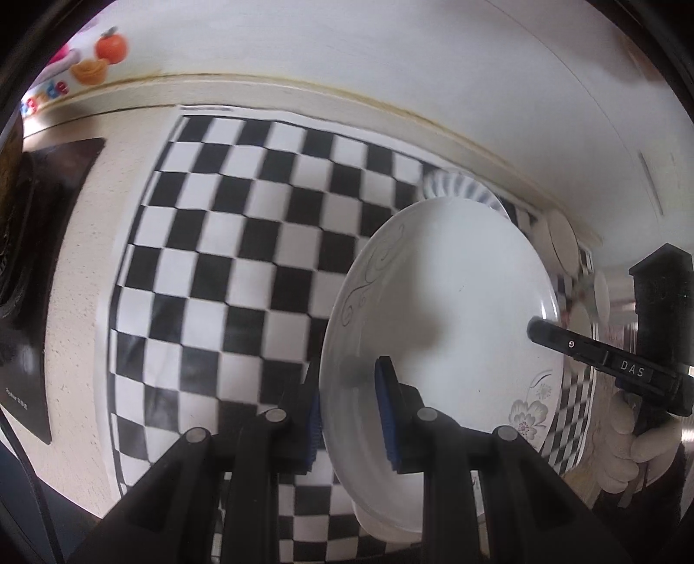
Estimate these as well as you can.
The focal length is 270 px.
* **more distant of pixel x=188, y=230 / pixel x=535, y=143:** pixel x=535, y=143
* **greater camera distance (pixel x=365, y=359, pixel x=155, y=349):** pixel x=155, y=349
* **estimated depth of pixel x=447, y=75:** 213 millimeters
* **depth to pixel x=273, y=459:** 66 millimeters
